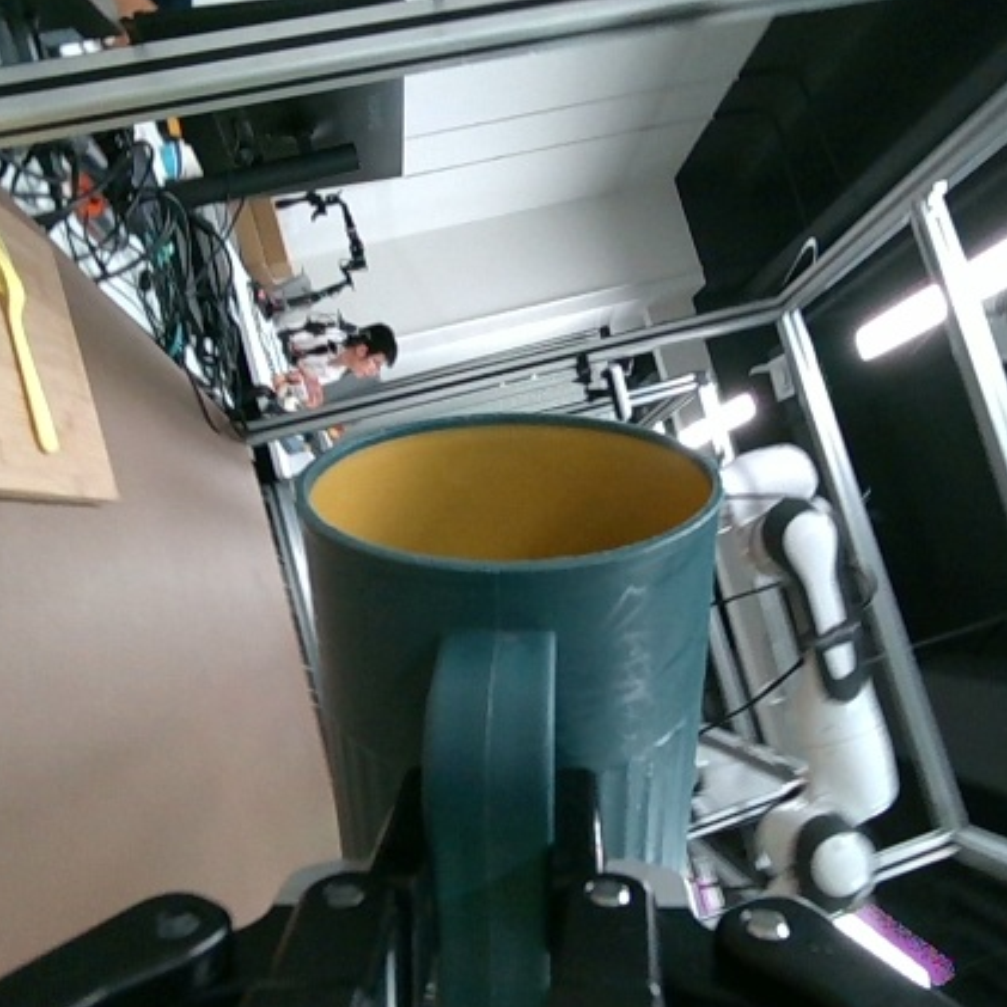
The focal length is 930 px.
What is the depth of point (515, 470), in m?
0.200
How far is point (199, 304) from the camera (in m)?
1.484
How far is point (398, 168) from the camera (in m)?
1.588
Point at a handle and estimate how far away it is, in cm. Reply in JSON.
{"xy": [486, 769], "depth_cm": 11.9}
